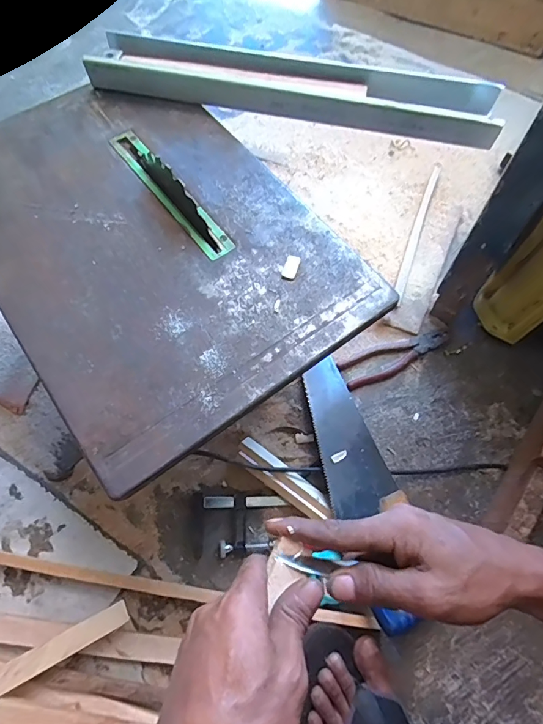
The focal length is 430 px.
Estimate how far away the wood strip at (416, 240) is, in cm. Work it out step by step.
Edges: (437, 164), (398, 293)
Real size ≈ 24.1 cm
Apparent size = √((437 - 398)² + (293 - 164)²) = 135 px
Distance = focal length × real size / apparent size = 430 × 24.1 / 135 = 76.8 cm
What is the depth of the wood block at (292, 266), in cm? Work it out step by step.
Edges: (294, 256), (286, 279)
Real size ≈ 2.6 cm
Apparent size = √((294 - 286)² + (279 - 256)²) = 24 px
Distance = focal length × real size / apparent size = 430 × 2.6 / 24 = 46.6 cm
